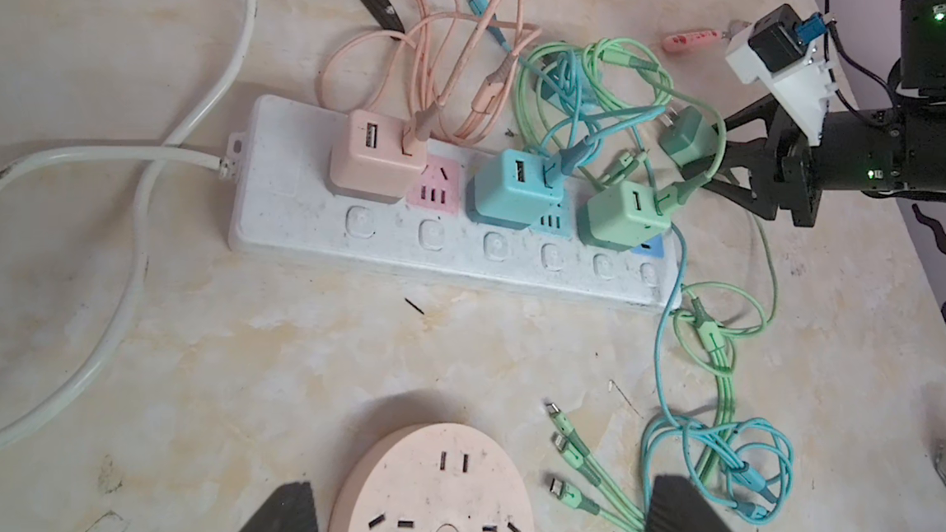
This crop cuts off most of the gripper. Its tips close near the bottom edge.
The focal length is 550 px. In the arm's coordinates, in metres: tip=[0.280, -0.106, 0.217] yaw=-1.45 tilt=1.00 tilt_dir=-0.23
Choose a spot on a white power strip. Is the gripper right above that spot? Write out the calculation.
White power strip: at (417, 237)
Going straight down, the gripper lands at: (270, 495)
Gap right in the image ≈ 0.056 m
Gap up in the image ≈ 0.121 m
Image right, in the arm's axes = (cos(yaw), sin(yaw)) = (cos(-1.45), sin(-1.45)) = (0.121, -0.993)
Image up, in the arm's axes = (-sin(yaw), cos(yaw)) = (0.993, 0.121)
Move = gap right × image right + gap up × image up = 0.056 × (0.121, -0.993) + 0.121 × (0.993, 0.121) = (0.127, -0.041) m
Goal = tip + move = (0.280, -0.106) + (0.127, -0.041) = (0.407, -0.147) m
Distance to move = √(0.127² + (-0.041)²) = 0.133 m
Lined up (within 0.02 m)? 0.133 ≥ 0.02, so no
